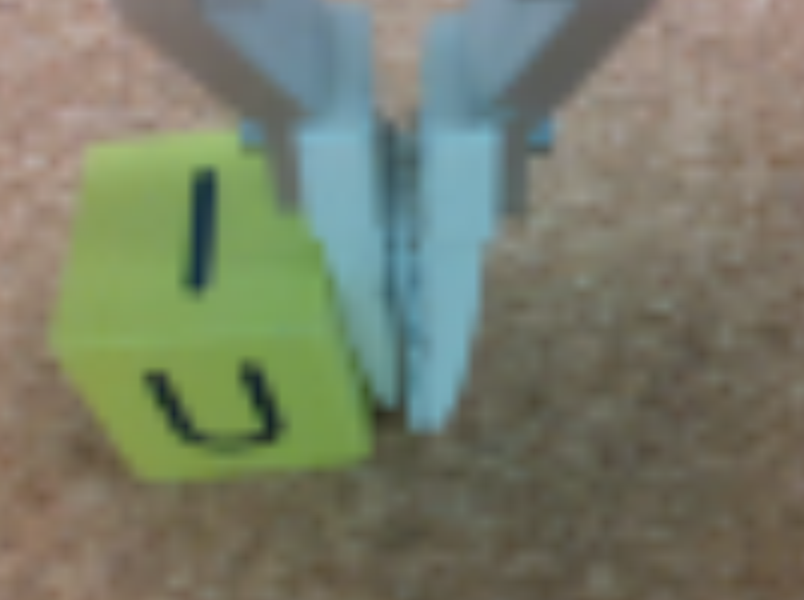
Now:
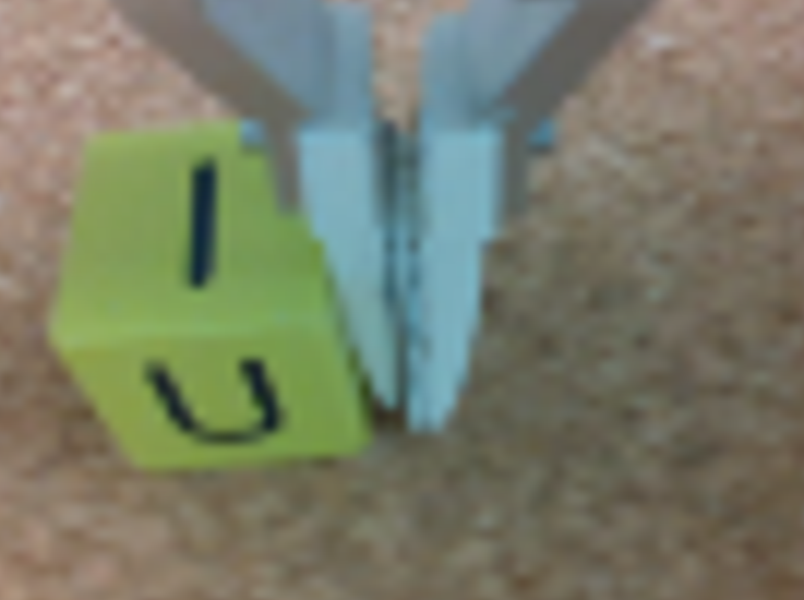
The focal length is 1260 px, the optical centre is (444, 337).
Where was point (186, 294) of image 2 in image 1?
moved
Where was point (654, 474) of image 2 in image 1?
[353, 548]
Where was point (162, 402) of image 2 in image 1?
moved
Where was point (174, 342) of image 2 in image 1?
moved
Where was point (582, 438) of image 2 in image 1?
[294, 502]
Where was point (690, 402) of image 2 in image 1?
[408, 477]
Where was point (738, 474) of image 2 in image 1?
[434, 557]
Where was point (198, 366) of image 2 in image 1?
moved
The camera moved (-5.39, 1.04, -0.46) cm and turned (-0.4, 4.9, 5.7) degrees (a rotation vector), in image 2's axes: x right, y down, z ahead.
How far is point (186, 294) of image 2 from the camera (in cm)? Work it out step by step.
Same point in image 1: it moved, so can't triangulate
Depth ≈ 17.1 cm
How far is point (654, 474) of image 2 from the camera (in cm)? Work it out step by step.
Same point in image 1: (353, 548)
Lens distortion: small
Corrected for the turn = (353, 548) rotated by (0.4, -4.9, -5.7) degrees = (265, 554)
Parallax in x = 265 − 654 = -389 px
Pixels from centre = 265 − 444 = -179 px
Depth = (focal length × move right − pixels from centre × move ahead) ÷ parallax = (1260 × (-5.39) − (-179) × (-0.46)) ÷ (-389) = (-6791.4 − 82.34) ÷ (-389) = -6873.74 ÷ (-389) = 17.7 cm
